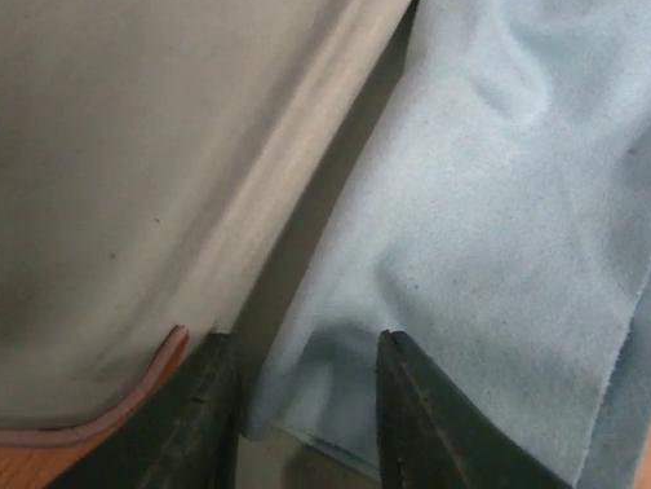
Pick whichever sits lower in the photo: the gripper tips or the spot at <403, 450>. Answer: The spot at <403, 450>.
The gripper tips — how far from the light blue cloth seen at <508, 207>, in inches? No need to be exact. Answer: About 2 inches.
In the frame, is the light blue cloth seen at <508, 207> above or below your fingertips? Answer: Above.
